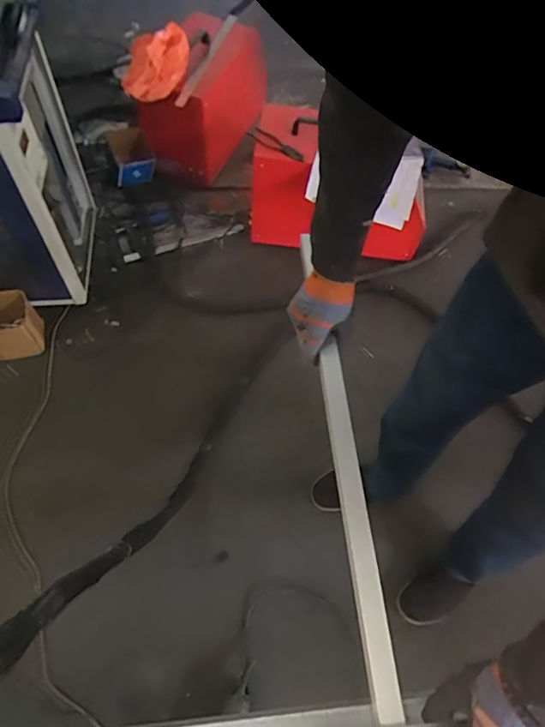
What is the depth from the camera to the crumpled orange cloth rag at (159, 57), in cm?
146.3
